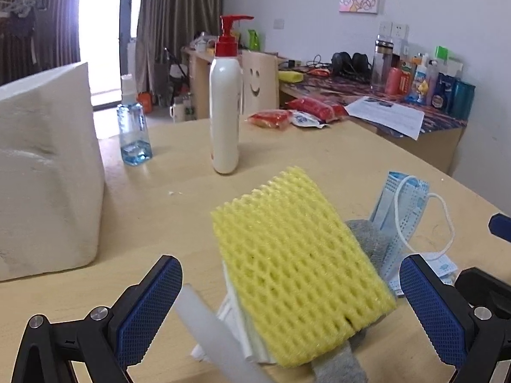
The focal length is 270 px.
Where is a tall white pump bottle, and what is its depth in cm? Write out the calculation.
Position in the image: (224, 104)
Edges: (209, 92), (240, 95)
Apparent size = sqrt((240 - 209)**2 + (95 - 92)**2) = 31 px
Physical size ~ 3.6 cm
Depth = focal length * physical size / apparent size = 270 * 3.6 / 31 = 31.4 cm
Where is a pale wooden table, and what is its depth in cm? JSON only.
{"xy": [373, 156], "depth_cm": 43.1}
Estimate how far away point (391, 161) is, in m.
0.419
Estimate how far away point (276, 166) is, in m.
0.366
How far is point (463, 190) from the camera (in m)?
0.360
